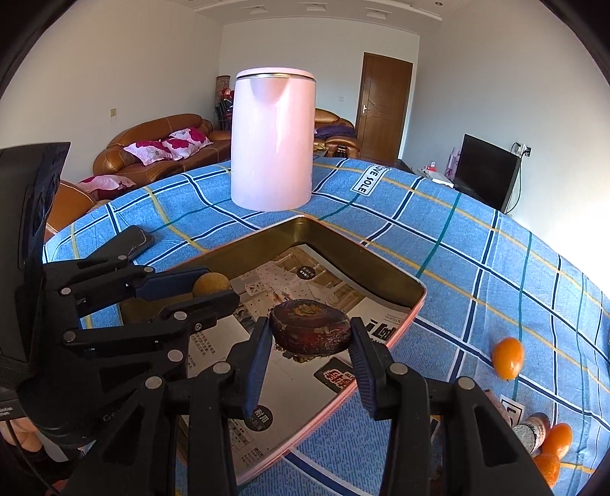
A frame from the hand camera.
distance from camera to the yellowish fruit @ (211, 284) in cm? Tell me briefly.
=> It's about 14.4 centimeters away.
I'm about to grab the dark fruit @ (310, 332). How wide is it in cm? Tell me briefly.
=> My estimate is 3.6 centimeters.
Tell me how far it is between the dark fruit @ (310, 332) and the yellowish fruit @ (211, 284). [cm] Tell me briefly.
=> approx 8.1 centimeters
